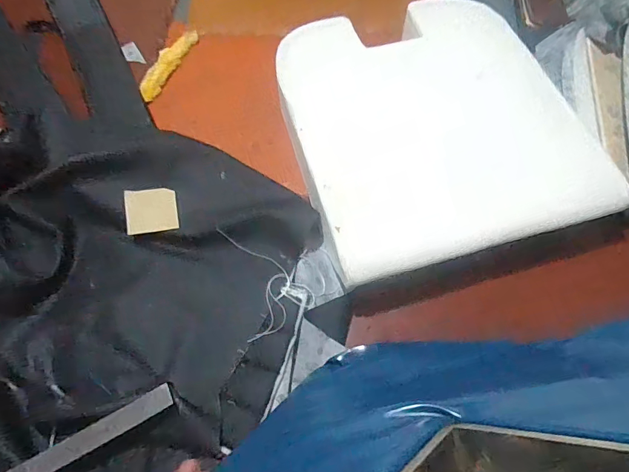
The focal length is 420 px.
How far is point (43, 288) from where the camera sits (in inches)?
26.45

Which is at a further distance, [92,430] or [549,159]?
[549,159]

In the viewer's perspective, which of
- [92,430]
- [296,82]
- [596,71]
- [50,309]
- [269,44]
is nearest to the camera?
[92,430]

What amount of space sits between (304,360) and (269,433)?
4.41 inches

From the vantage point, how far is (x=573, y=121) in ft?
2.305

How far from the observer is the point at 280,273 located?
0.681 meters

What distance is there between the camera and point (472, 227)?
711 millimetres

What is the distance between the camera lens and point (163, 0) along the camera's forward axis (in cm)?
108.0

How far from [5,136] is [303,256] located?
593 millimetres

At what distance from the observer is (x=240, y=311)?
25.99 inches

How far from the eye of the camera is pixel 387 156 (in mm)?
734

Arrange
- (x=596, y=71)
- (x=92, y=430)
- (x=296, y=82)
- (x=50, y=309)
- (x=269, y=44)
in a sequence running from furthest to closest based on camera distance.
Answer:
(x=269, y=44), (x=596, y=71), (x=296, y=82), (x=50, y=309), (x=92, y=430)

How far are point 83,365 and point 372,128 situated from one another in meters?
0.620

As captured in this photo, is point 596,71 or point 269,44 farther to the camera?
point 269,44

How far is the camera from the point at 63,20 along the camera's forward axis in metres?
0.876

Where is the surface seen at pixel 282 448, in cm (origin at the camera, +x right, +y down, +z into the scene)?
(-4.4, 29.1, 56.8)

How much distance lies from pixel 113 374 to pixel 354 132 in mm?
560

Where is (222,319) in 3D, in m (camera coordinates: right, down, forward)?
(-0.144, 0.130, 0.652)

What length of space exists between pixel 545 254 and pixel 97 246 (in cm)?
78.2

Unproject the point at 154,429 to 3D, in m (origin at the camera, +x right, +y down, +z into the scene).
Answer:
(-0.229, 0.277, 0.597)

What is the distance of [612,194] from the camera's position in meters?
0.668

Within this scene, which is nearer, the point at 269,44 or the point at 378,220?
the point at 378,220

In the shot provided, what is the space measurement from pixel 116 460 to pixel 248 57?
2.806ft
